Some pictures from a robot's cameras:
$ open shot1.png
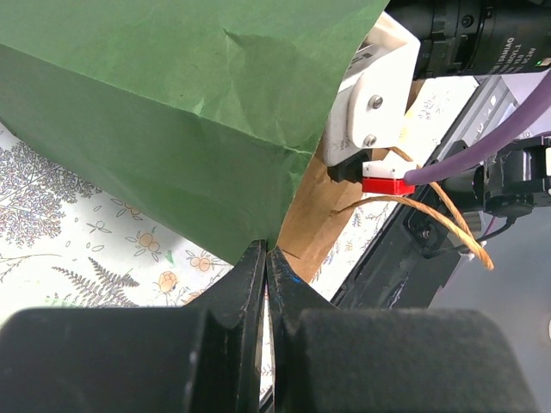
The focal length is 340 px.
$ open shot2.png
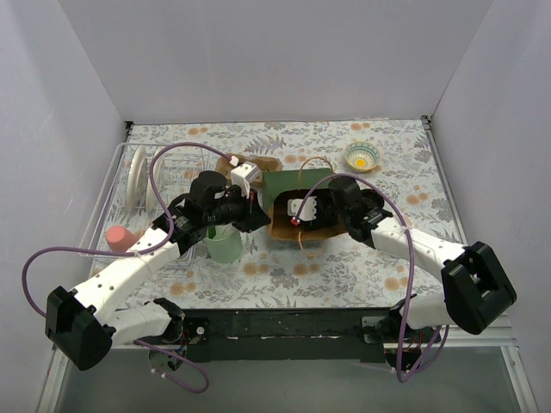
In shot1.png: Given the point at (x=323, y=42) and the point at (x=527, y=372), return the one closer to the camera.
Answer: point at (x=323, y=42)
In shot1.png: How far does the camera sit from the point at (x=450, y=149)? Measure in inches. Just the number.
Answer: 20.9
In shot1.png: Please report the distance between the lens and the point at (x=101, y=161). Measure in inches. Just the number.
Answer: 6.9
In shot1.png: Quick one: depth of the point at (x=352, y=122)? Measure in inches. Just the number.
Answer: 5.4
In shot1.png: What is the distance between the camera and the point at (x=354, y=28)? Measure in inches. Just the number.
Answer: 3.8
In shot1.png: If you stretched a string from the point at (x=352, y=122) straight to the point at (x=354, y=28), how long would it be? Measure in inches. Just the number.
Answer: 1.8
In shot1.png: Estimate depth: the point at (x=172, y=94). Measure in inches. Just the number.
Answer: 4.5
